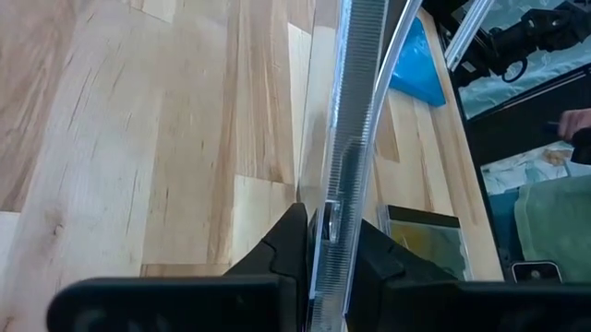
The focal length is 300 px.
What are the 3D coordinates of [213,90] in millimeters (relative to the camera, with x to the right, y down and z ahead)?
(-50, -47, 179)

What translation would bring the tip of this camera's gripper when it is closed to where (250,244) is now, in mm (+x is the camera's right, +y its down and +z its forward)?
(-36, 22, 54)

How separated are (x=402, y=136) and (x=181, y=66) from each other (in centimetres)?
22.1

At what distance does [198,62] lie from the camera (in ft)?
0.584

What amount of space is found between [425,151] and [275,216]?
0.716 ft

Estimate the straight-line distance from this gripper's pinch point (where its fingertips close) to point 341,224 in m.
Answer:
0.044

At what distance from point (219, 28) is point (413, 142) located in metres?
0.220

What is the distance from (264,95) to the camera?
20.4 cm

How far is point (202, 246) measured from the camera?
14.7 centimetres

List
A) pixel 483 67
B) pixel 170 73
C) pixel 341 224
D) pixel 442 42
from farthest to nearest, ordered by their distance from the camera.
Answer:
pixel 483 67
pixel 442 42
pixel 170 73
pixel 341 224

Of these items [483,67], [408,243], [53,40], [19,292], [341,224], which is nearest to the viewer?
[341,224]

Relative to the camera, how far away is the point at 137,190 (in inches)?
5.37

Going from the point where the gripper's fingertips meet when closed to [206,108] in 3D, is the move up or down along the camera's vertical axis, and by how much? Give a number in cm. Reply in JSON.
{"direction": "up", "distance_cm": 5.4}

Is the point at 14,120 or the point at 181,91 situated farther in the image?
the point at 181,91

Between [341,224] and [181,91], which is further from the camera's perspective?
[181,91]

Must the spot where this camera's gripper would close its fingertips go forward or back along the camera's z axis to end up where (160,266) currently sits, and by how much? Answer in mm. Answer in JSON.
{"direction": "forward", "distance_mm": 23}

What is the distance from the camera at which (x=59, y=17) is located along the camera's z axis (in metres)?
0.138

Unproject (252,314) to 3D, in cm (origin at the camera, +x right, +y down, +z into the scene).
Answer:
(-0.5, 1.7, 3.5)

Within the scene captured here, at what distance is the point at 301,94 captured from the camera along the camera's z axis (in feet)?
0.747

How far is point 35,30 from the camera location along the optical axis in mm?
130

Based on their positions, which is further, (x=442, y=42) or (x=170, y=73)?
(x=442, y=42)

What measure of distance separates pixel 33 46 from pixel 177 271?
0.382 feet

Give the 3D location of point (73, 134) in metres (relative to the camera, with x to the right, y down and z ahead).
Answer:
(-0.096, -0.015, 0.127)

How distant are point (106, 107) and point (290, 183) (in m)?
0.108

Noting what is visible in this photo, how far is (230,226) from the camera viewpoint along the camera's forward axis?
159 millimetres

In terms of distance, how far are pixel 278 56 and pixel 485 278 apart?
31.9cm

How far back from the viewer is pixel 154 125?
150mm
